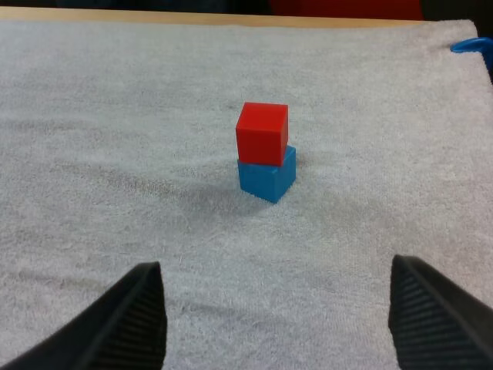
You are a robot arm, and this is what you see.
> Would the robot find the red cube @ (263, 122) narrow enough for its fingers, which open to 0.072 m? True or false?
True.
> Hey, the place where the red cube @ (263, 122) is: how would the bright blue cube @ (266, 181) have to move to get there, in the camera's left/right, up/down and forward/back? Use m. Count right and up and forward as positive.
[-0.003, 0.050, -0.023]
